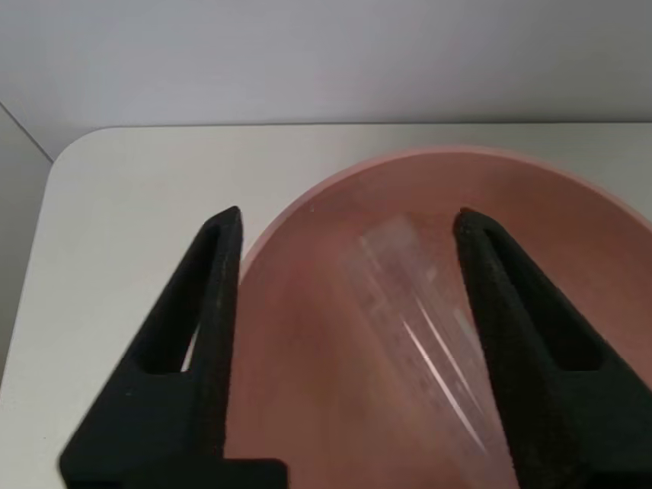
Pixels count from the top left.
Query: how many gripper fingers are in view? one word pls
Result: Two
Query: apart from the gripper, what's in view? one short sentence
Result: A round pink dish on a white surface, with a clear, shiny, elongated thing in it.
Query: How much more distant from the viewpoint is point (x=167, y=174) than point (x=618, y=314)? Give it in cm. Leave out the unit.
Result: 6.9
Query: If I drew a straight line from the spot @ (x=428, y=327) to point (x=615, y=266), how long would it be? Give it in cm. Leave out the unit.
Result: 6.8
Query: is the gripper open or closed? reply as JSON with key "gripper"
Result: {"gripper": "open"}
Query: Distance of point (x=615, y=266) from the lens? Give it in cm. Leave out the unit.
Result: 16.6
